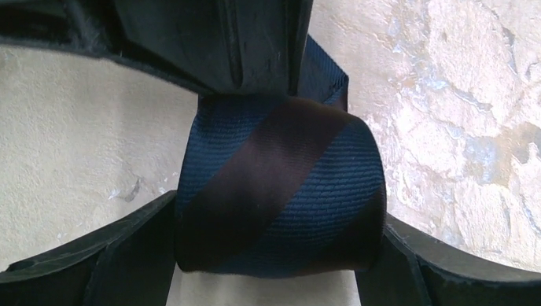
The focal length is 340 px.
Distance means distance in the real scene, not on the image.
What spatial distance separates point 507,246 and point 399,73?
0.330 ft

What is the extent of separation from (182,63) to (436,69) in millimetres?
131

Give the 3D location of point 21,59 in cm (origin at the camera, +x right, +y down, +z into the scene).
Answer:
(-11.6, -4.4, 16.0)

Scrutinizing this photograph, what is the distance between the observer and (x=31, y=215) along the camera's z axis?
0.152 metres

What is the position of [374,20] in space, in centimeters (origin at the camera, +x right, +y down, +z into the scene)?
(5.4, -6.9, 17.2)

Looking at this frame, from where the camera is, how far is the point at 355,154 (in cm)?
10.0

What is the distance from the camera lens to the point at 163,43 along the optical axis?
104 millimetres

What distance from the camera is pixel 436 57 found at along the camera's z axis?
0.172 m

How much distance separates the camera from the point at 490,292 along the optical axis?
48 millimetres

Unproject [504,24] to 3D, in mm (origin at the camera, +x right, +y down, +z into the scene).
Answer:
(127, -70, 177)

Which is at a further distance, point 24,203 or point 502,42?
point 502,42

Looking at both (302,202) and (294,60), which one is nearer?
(302,202)

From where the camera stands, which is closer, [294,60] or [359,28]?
[294,60]

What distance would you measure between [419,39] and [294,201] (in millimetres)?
128

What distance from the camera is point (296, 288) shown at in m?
0.155

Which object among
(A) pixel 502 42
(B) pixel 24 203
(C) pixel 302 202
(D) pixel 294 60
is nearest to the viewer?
(C) pixel 302 202

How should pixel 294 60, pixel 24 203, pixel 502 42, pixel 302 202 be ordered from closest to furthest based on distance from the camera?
pixel 302 202 < pixel 294 60 < pixel 24 203 < pixel 502 42

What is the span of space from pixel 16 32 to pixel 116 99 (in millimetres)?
75

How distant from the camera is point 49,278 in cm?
6.4

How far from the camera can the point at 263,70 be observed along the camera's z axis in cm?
11.9

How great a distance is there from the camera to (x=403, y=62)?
0.560 feet

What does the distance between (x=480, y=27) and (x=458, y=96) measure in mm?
42

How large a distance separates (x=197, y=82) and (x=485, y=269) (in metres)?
0.098
